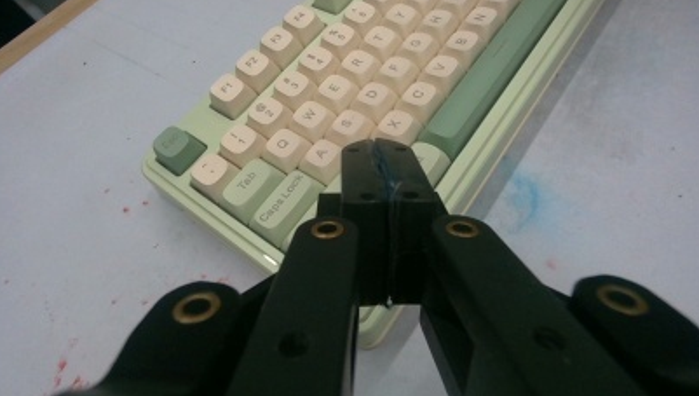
- depth to the spot at pixel [9, 307]: 19.8 cm.
- the spot at pixel [389, 218] observed depth: 8.7 cm.
- estimated 3D distance, the spot at pixel [551, 27] to the spot at pixel [372, 40]: 8.8 cm.
